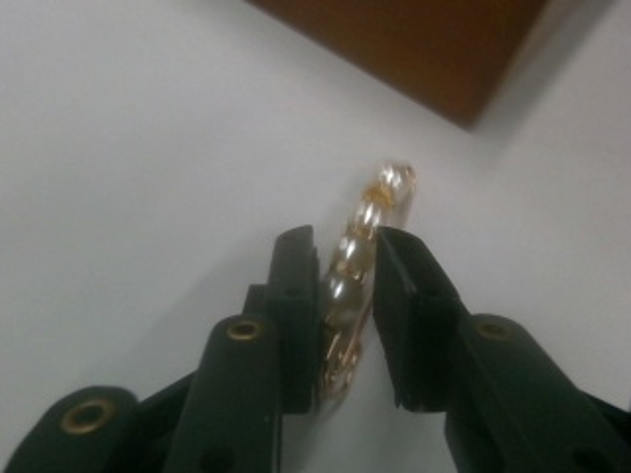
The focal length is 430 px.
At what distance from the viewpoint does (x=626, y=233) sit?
14.1cm

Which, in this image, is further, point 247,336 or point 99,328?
point 99,328

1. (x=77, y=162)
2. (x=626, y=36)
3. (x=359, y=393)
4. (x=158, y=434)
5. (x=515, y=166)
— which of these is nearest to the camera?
(x=158, y=434)

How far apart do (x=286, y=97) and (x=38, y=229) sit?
0.090 meters

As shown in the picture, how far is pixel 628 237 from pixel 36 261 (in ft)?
0.582

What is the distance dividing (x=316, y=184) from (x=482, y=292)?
58 mm

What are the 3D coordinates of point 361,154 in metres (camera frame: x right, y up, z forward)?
(0.015, 0.027, 0.144)

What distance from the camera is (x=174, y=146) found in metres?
0.135

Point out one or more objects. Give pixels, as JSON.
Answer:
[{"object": "gold bracelet", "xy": [359, 257]}]

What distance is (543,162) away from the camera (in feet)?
0.501

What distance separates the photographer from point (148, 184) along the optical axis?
12.7 cm

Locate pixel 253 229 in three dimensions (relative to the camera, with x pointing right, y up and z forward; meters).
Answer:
(-0.018, 0.002, 0.123)

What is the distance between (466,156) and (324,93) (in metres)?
0.055

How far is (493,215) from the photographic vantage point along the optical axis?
138mm

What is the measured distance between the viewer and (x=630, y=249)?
0.453ft

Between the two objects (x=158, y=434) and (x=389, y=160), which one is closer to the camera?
(x=158, y=434)

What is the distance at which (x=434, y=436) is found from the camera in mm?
101

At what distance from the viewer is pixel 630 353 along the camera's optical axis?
12.0cm
